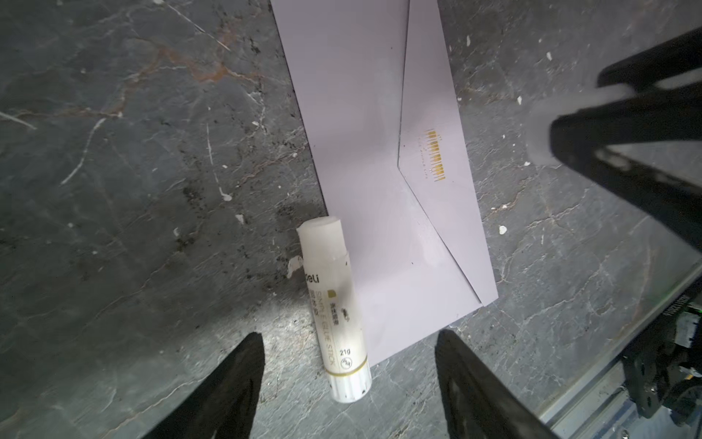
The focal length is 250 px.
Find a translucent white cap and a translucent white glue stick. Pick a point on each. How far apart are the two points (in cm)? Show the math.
Translucent white cap: pixel (320, 232), depth ≈ 12.3 cm
Translucent white glue stick: pixel (325, 255), depth ≈ 12.4 cm
Difference in the image plane ≈ 1.1 cm
Depth difference = 12.4 - 12.3 = 0.1 cm
Straight-line distance = sqrt(difference in the image plane^2 + depth difference^2) = sqrt(1.1^2 + 0.1^2) = 1.1 cm
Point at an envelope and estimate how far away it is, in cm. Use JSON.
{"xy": [366, 57], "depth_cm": 15.1}
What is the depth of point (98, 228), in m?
0.11
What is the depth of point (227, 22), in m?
0.13
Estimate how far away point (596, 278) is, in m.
0.23
